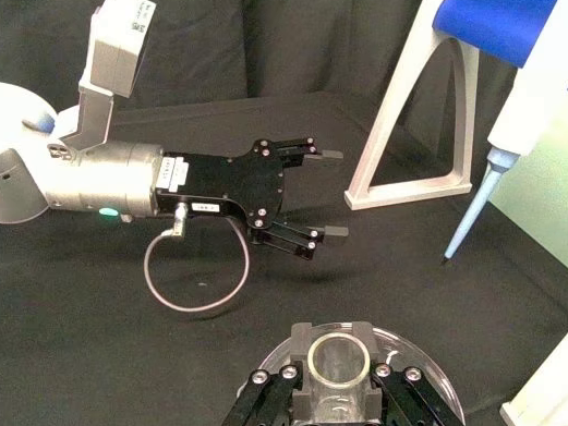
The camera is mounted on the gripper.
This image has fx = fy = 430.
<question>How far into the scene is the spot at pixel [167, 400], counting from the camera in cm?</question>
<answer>31.5</answer>
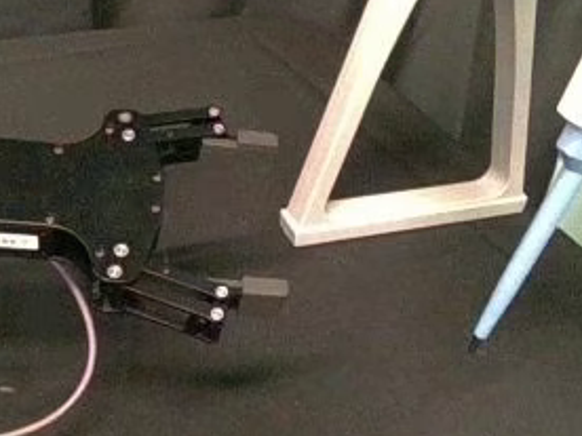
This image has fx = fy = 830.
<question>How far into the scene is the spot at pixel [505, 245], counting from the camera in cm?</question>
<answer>53.5</answer>
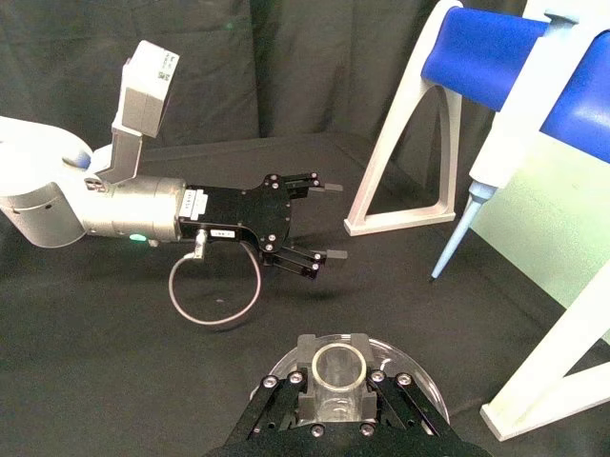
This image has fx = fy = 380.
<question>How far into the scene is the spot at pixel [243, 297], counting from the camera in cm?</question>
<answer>40.4</answer>
